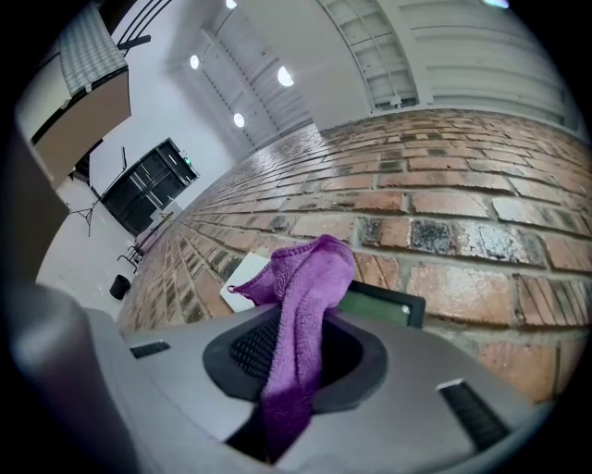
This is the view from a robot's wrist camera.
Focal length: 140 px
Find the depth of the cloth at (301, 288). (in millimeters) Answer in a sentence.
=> Looking through the camera, the cloth at (301, 288) is about 95 millimeters away.
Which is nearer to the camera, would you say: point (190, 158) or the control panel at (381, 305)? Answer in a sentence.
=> When point (190, 158) and the control panel at (381, 305) are compared by distance to the camera, the closer is the control panel at (381, 305).
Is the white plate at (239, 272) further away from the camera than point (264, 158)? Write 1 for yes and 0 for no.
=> 0
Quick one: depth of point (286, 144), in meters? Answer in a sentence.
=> Measured from the camera, point (286, 144) is 1.233 meters away.
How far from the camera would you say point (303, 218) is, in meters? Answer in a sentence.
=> From the viewpoint of this photo, point (303, 218) is 0.252 meters away.
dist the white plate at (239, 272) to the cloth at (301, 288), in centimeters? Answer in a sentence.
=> A string stretched from the white plate at (239, 272) to the cloth at (301, 288) would measure 16.1 centimeters.
